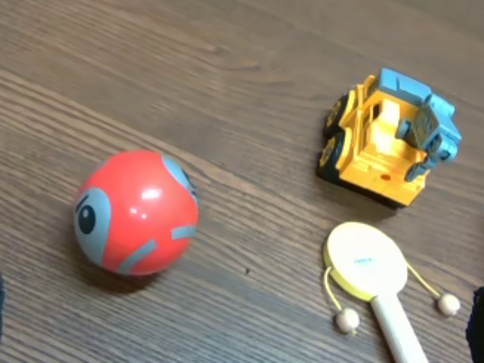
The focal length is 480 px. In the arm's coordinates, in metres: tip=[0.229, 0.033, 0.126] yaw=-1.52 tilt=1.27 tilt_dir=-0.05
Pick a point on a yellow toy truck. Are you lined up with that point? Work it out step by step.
Yellow toy truck: at (390, 131)
Where the gripper would land if lowered straight down: below the image
Error right in the image ≈ 0.124 m
Error up in the image ≈ 0.167 m
Image right, in the arm's axes = (cos(yaw), sin(yaw)) = (cos(-1.52), sin(-1.52)) = (0.051, -0.999)
Image up, in the arm's axes = (-sin(yaw), cos(yaw)) = (0.999, 0.051)
Move = error right × image right + error up × image up = 0.124 × (0.051, -0.999) + 0.167 × (0.999, 0.051) = (0.173, -0.115) m
Target = tip + move = (0.229, 0.033) + (0.173, -0.115) = (0.402, -0.082) m
Length of the move = √(0.173² + (-0.115)²) = 0.208 m
Lined up (within 0.02 m)? 0.208 ≥ 0.02, so no
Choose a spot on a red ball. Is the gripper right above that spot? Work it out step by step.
Red ball: at (136, 205)
Where the gripper would land if lowered straight down: below the image
Error right in the image ≈ -0.017 m
Error up in the image ≈ 0.081 m
Image right, in the arm's axes = (cos(yaw), sin(yaw)) = (cos(-1.52), sin(-1.52)) = (0.051, -0.999)
Image up, in the arm's axes = (-sin(yaw), cos(yaw)) = (0.999, 0.051)
Move = error right × image right + error up × image up = -0.017 × (0.051, -0.999) + 0.081 × (0.999, 0.051) = (0.080, 0.021) m
Target = tip + move = (0.229, 0.033) + (0.080, 0.021) = (0.309, 0.054) m
Length of the move = √(0.080² + 0.021²) = 0.083 m
Lined up (within 0.02 m)? 0.083 ≥ 0.02, so no
